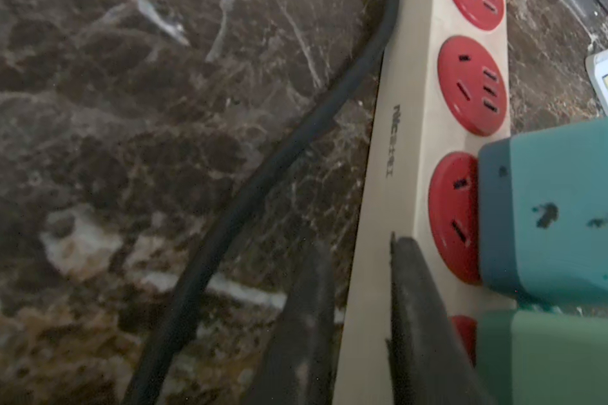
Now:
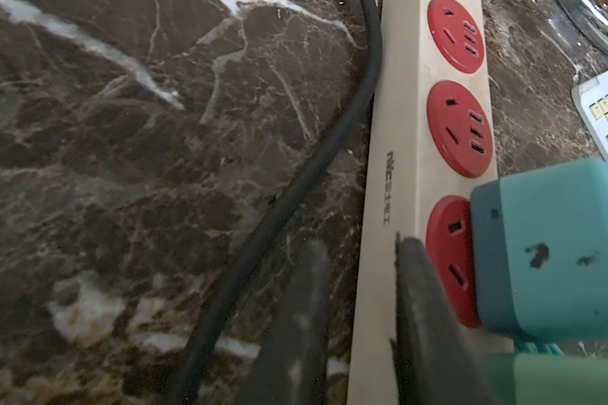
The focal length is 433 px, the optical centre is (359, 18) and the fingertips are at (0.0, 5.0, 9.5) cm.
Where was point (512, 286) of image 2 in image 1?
[516, 245]
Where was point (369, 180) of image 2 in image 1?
[375, 133]
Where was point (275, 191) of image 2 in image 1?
[281, 137]
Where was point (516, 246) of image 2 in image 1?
[524, 204]
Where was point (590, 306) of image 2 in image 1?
[598, 269]
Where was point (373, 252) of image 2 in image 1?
[374, 203]
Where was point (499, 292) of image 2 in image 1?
[502, 250]
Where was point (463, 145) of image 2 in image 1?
[475, 102]
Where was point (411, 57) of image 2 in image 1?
[425, 9]
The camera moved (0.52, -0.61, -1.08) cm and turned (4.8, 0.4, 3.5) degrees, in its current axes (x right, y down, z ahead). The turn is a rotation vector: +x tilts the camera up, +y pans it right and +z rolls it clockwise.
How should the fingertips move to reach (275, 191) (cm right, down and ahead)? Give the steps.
In image 1: (281, 137)
Lens distortion: small
Corrected for the turn = (281, 137) rotated by (-4.8, -0.4, -3.5) degrees = (284, 182)
Parallax in x = 284 - 275 = 9 px, too small to triangulate
Estimated depth ≈ 14.9 cm
Right of the camera ≈ -2.9 cm
Down from the camera ≈ 5.6 cm
Offset = (right, down, depth) - fingertips = (-2.9, 5.6, 14.9) - (0.0, 5.0, 9.5) = (-2.9, 0.6, 5.4) cm
Between the fingers? no
